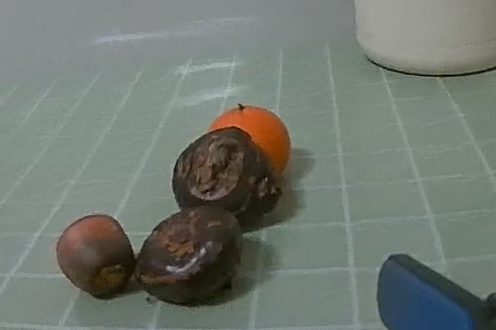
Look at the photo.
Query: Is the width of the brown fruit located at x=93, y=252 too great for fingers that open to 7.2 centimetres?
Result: nope
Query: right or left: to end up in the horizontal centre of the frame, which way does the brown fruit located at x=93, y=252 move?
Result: right
